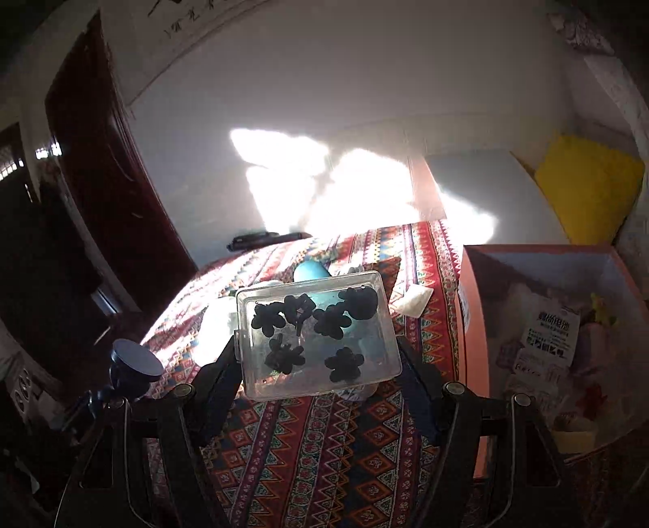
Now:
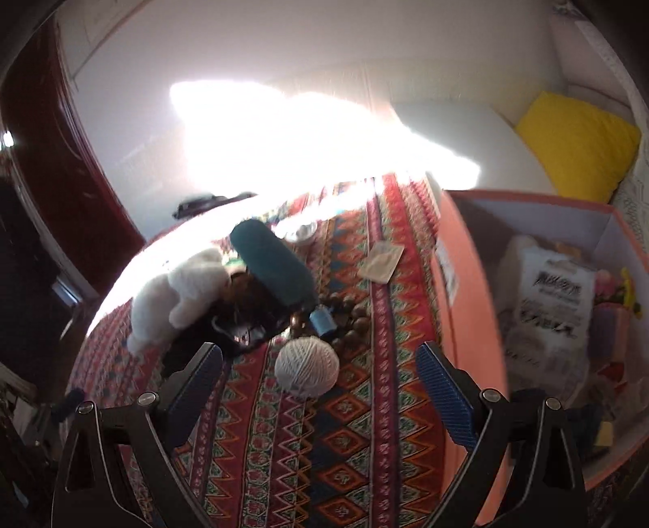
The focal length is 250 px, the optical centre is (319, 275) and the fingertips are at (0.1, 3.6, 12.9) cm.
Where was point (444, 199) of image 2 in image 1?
[462, 253]
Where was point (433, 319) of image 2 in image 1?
[452, 347]
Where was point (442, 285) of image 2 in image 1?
[461, 319]
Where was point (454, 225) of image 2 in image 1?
[469, 271]
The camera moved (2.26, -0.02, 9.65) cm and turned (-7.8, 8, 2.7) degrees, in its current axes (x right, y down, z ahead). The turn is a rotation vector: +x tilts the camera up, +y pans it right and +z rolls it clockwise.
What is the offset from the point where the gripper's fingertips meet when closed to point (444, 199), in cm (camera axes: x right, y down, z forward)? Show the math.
Same point in image 1: (462, 253)
Lens distortion: too large to triangulate
Depth by eye ≈ 23.6 cm
Right of the camera ≈ 13.5 cm
Down from the camera ≈ -8.1 cm
From the fingertips = (right, down, depth) - fingertips = (13.5, -8.1, 23.6) - (0.1, 3.6, 12.9) = (13.4, -11.7, 10.7) cm
Between the fingers? no
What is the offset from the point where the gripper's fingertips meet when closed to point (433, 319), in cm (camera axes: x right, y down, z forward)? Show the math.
Same point in image 1: (452, 347)
Lens distortion: too large to triangulate
Depth by eye ≈ 28.3 cm
Right of the camera ≈ 14.1 cm
Down from the camera ≈ 5.4 cm
From the fingertips = (right, down, depth) - fingertips = (14.1, 5.4, 28.3) - (0.1, 3.6, 12.9) = (14.0, 1.8, 15.4) cm
Between the fingers? no
